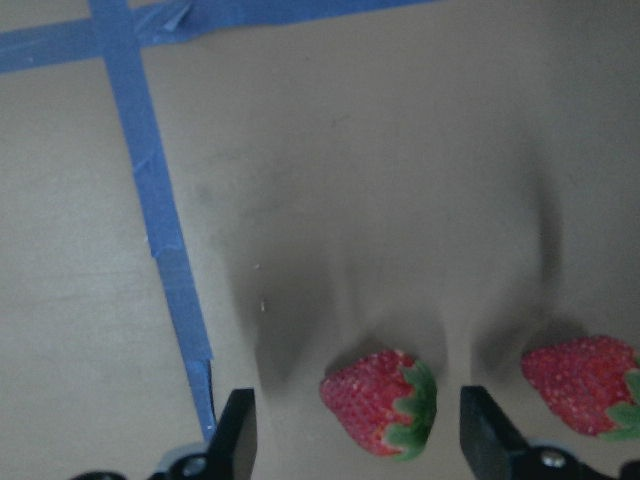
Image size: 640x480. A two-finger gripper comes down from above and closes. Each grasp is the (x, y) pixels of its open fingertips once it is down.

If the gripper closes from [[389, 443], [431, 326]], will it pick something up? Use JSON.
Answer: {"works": true}

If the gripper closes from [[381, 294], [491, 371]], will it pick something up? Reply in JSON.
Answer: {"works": false, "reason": "misses"}

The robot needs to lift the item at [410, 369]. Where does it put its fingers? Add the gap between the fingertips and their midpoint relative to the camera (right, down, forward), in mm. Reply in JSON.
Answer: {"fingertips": [[315, 463], [454, 295]], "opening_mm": 77, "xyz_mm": [20, 47, 154]}

